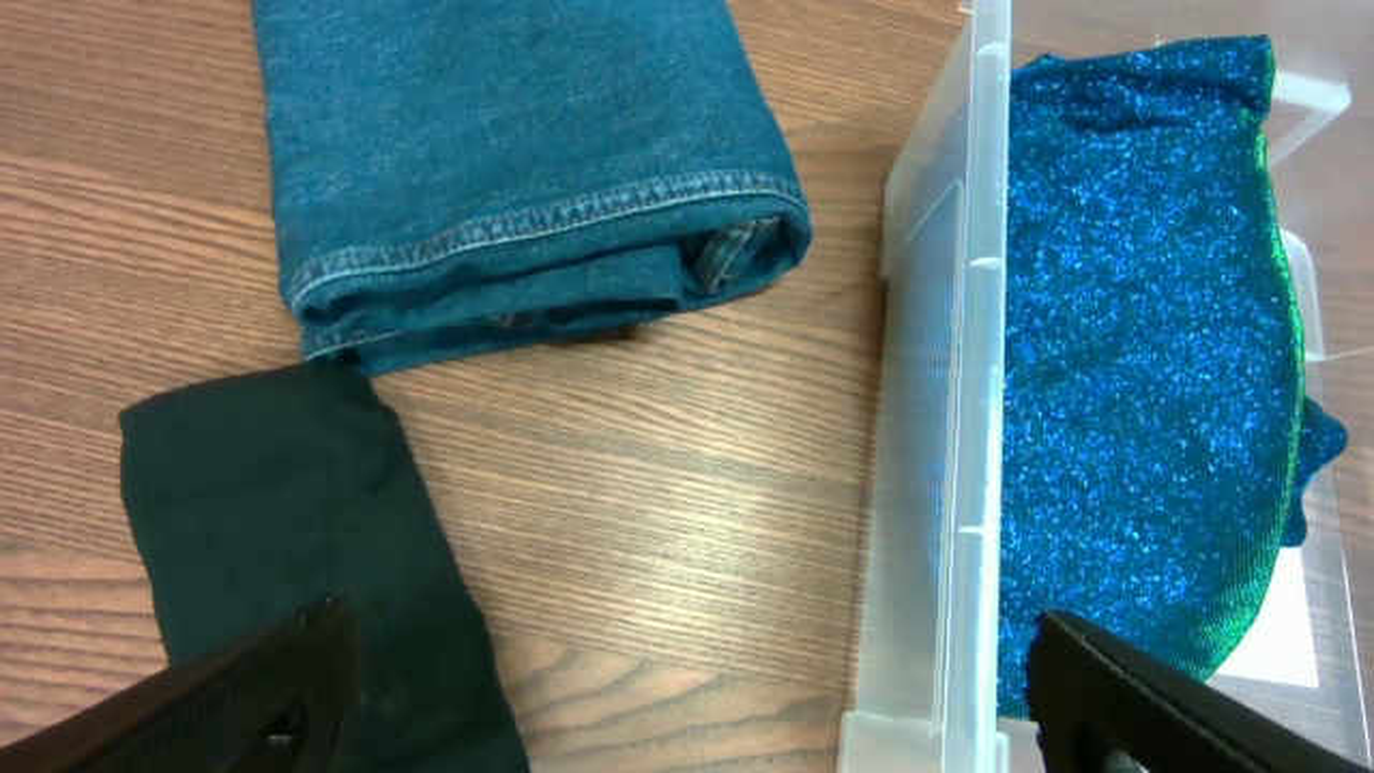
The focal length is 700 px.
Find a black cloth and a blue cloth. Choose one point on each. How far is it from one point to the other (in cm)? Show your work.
Black cloth: pixel (280, 507), depth ≈ 25.6 cm
Blue cloth: pixel (537, 192), depth ≈ 26.5 cm
Difference in the image plane ≈ 15.1 cm
Depth difference = 26.5 − 25.6 = 0.9 cm
Total distance = √(difference in the image plane² + depth difference²) = √(15.1² + 0.9²) = 15.1 cm
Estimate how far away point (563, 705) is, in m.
0.28
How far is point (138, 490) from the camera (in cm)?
24.9
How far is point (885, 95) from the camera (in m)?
0.39
